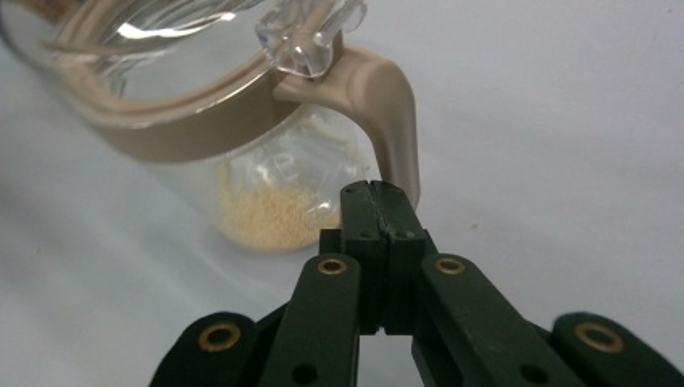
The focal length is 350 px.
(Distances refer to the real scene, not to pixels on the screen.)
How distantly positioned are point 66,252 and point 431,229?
191 millimetres

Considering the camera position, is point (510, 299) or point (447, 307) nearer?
point (447, 307)

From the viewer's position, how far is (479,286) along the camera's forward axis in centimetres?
6.4

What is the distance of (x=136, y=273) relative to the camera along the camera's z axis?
0.172 metres

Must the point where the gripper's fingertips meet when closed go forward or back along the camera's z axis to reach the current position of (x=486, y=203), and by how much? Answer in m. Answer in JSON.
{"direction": "forward", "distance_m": 0.043}

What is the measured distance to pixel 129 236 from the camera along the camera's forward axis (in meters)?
0.184

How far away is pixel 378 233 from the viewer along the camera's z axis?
7.8cm

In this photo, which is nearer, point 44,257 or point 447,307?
point 447,307

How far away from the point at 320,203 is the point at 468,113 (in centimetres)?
9.0

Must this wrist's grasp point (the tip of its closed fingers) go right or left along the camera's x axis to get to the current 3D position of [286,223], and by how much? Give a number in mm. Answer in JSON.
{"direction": "left", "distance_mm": 35}

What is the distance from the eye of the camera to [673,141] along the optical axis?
15.3 centimetres

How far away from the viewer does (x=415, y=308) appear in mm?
75

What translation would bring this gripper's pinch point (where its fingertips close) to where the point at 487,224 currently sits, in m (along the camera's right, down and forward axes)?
(0.054, 0.007, 0.038)

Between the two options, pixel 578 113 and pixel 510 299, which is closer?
pixel 510 299

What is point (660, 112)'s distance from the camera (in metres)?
0.161

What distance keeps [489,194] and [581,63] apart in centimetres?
9.4

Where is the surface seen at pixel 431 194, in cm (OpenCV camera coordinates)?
(4.2, 0.1, 16.3)

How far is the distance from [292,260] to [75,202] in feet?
0.469

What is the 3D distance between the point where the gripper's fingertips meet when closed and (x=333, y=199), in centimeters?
6.0

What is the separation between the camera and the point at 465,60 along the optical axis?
19.9cm

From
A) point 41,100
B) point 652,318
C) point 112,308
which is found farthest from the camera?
point 41,100

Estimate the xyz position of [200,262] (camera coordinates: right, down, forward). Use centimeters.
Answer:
(-6.8, 3.3, 16.8)

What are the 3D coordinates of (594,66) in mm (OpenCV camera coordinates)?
(131, -65, 180)

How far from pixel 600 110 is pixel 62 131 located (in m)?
0.323

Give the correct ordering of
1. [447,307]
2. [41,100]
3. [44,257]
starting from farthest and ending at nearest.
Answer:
[41,100], [44,257], [447,307]

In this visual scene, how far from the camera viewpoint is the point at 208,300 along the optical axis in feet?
0.517

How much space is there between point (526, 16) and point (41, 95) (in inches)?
13.46
